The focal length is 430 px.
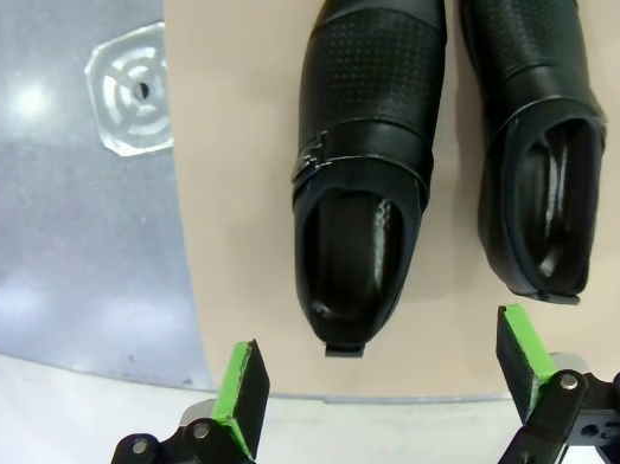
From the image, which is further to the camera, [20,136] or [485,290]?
[20,136]

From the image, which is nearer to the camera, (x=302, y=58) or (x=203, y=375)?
(x=302, y=58)

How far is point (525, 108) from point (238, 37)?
0.653 feet

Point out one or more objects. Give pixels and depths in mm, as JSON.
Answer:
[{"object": "shoes", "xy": [369, 137], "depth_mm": 216}]

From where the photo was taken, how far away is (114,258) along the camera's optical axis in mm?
1448

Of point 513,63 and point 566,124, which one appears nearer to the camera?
point 513,63

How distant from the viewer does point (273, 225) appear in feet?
1.087

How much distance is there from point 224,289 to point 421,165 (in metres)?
0.207

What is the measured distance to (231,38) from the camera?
28.4 cm

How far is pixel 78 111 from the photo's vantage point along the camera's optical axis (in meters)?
1.260

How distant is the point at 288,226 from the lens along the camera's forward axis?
33.0 cm

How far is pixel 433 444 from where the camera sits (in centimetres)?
163.4

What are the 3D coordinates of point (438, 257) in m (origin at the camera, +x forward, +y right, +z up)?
(0.327, 0.100, -0.020)

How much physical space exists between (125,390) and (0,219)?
913 millimetres

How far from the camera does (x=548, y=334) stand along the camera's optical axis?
0.342 metres

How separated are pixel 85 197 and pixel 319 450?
1.394m

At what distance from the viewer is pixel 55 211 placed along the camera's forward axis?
141.3 centimetres

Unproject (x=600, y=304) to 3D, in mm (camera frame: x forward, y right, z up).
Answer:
(327, 265, -68)
